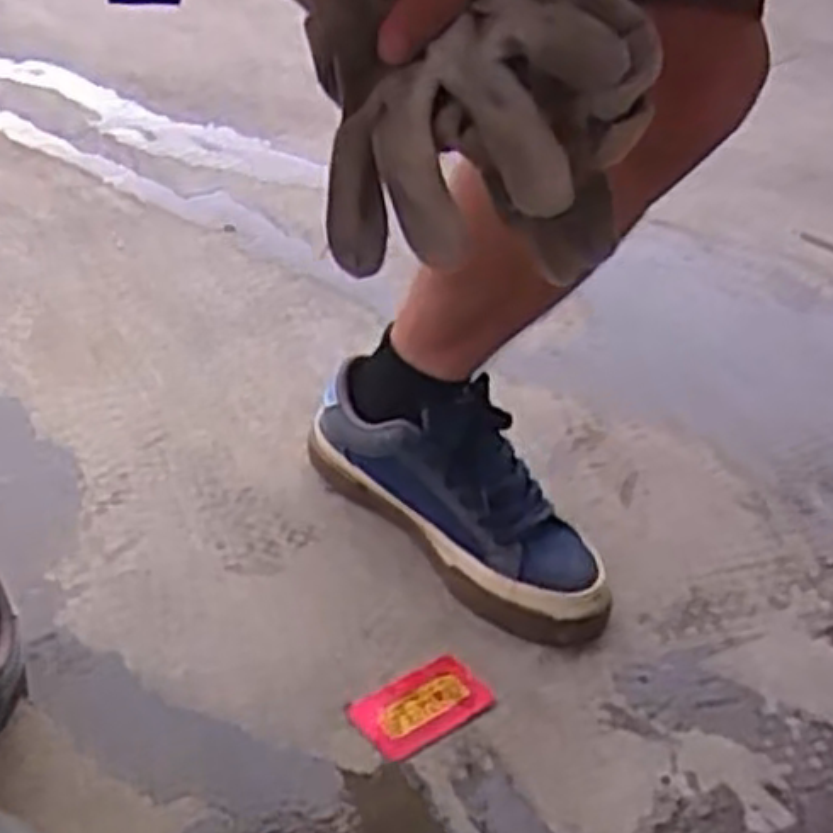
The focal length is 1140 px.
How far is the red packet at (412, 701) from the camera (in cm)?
73.7
